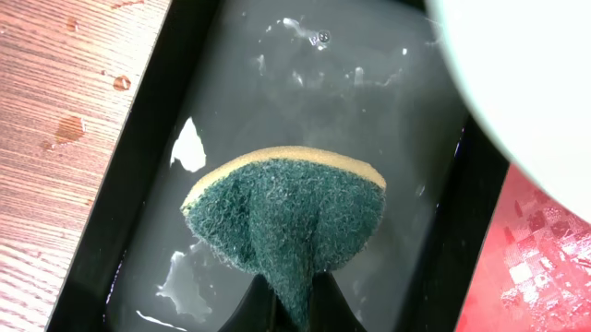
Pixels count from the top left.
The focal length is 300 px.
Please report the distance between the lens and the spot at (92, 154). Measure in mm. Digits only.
181
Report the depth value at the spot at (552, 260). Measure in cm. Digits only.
19.2
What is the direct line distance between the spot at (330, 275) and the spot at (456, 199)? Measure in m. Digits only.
0.130
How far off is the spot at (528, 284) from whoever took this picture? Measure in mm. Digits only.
191
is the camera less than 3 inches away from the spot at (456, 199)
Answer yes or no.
no
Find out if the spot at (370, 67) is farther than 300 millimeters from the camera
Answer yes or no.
no
